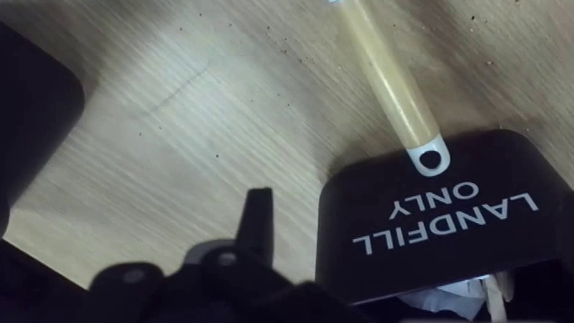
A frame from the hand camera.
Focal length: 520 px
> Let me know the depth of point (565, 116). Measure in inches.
15.5 in.
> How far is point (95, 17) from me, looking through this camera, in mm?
382 mm.
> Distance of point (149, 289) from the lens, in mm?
106 mm.
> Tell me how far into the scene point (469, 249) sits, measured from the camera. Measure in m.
0.281 m.
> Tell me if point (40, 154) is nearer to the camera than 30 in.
Yes.
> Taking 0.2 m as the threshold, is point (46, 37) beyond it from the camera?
Yes.
